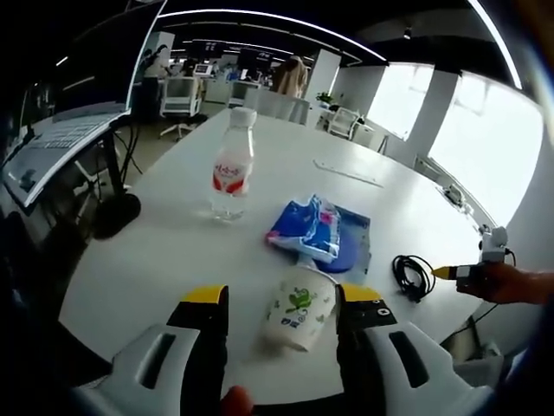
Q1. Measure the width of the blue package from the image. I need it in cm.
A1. 10.3 cm

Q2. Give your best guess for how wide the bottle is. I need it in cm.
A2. 4.9 cm

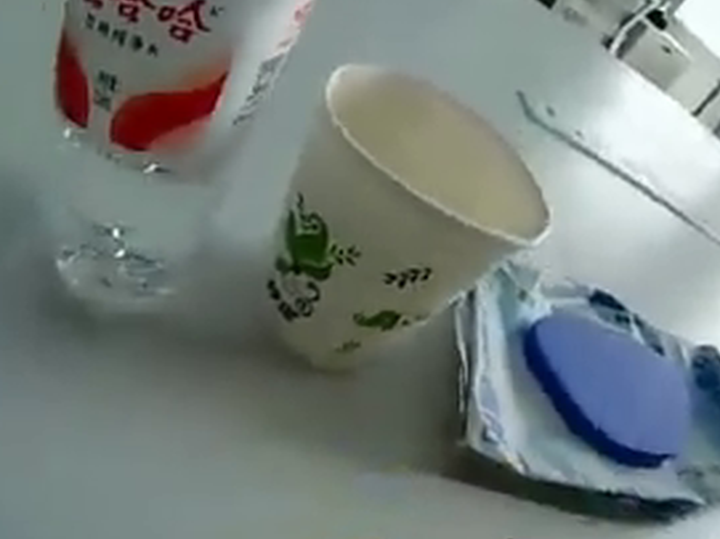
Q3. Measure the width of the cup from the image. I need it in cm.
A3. 8.4 cm

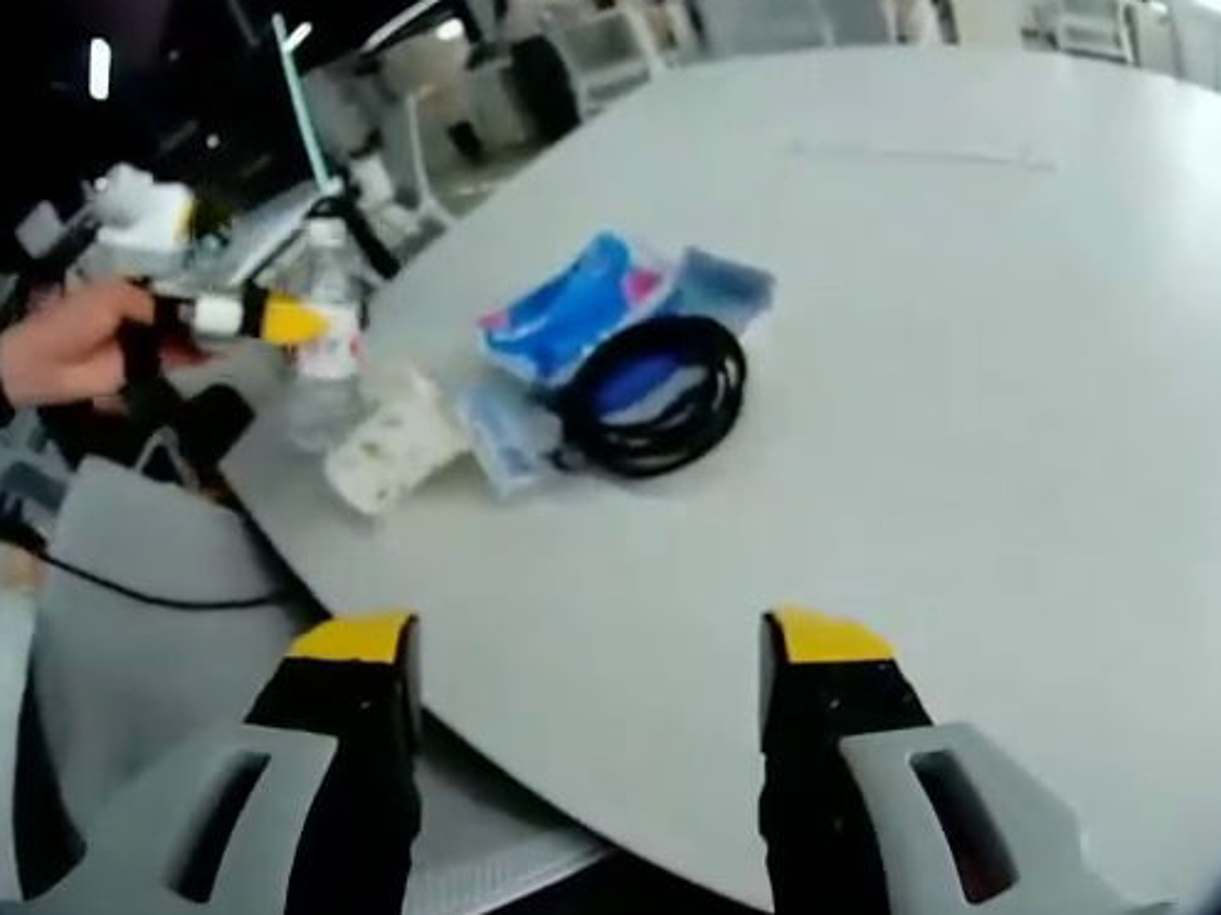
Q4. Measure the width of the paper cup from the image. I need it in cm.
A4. 4.9 cm

